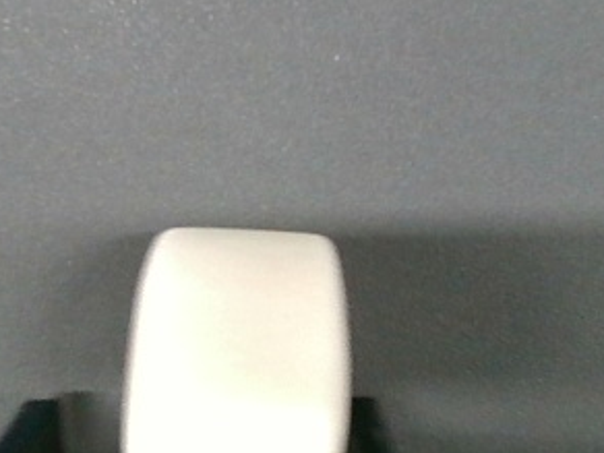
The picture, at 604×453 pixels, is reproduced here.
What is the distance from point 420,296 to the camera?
16.0 cm

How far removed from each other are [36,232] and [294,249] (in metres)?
0.05

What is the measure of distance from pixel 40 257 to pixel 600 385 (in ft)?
0.37

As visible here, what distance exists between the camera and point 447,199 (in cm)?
15.8

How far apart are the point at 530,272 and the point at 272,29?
69 millimetres

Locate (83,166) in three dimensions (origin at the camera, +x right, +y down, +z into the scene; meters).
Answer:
(-0.043, -0.012, 0.154)

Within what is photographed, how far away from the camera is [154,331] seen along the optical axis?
4.97 inches

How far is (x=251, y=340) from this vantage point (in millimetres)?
127

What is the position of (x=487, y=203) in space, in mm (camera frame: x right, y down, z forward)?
(36, -5, 158)

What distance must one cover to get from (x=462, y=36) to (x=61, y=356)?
10.1 cm

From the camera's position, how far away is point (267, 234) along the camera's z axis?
151mm

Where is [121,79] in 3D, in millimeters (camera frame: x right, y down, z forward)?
(-35, -29, 152)

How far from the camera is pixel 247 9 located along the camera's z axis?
0.496 ft

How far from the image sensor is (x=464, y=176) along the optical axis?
0.16 m

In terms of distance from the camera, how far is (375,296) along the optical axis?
160 millimetres

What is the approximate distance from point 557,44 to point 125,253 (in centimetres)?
9.3

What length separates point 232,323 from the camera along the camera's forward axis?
0.13m

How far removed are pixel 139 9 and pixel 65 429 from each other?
0.09 metres
